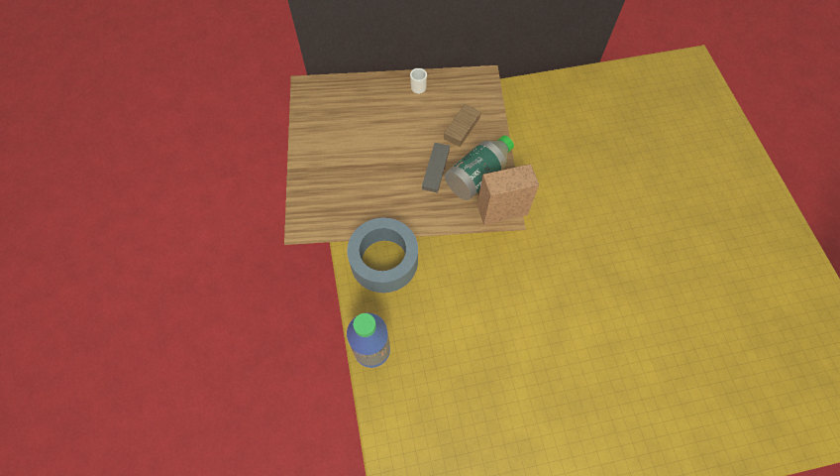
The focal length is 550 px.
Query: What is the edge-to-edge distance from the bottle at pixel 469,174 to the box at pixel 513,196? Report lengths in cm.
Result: 0.9 centimetres
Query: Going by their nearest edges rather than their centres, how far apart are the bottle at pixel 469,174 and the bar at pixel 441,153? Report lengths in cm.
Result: 1.1 centimetres
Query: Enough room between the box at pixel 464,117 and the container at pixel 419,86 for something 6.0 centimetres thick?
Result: yes
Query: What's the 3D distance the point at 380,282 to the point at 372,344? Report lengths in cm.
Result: 12.8 centimetres
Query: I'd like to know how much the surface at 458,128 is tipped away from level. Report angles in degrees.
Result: 0 degrees
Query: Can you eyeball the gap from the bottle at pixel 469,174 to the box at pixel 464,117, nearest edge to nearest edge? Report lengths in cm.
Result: 3.6 centimetres
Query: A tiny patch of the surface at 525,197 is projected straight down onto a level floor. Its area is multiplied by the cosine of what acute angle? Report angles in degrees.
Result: 90 degrees
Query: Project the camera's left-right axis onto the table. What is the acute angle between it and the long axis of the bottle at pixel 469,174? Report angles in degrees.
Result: 45 degrees
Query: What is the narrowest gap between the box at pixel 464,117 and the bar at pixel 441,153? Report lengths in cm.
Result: 1.3 centimetres
